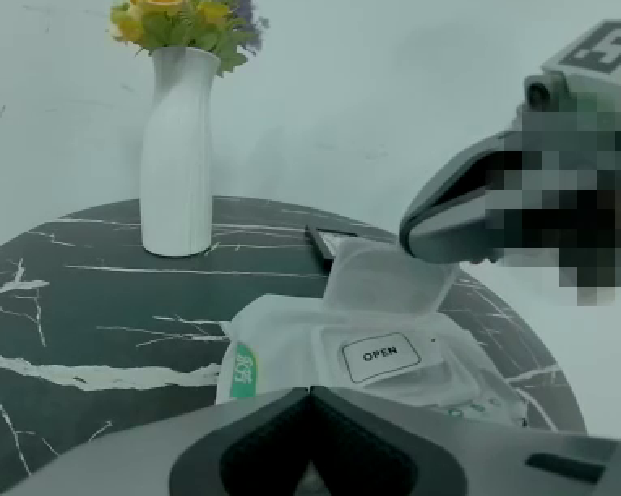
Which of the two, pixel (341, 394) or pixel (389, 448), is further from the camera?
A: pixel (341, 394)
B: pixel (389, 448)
A
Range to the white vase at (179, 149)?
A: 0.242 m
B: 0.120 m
A
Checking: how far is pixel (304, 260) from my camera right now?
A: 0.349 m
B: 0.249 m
A
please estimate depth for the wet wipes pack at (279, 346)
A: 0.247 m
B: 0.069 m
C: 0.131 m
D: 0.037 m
C
